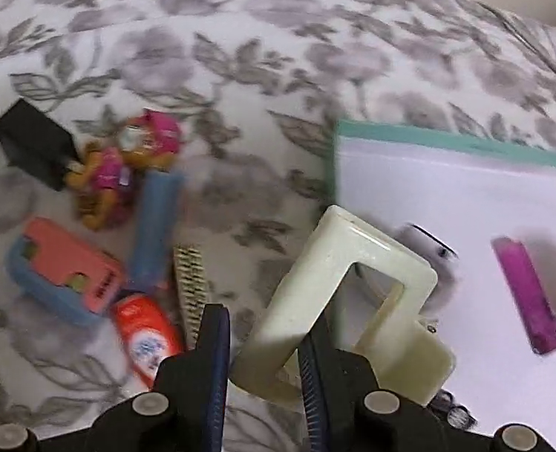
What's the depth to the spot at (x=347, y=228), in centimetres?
10 cm.

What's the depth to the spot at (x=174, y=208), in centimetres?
24 cm.

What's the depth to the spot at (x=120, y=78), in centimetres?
31 cm.

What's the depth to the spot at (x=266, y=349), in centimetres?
11 cm.

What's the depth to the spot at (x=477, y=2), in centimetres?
43 cm.

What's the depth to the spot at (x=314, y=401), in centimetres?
9 cm.

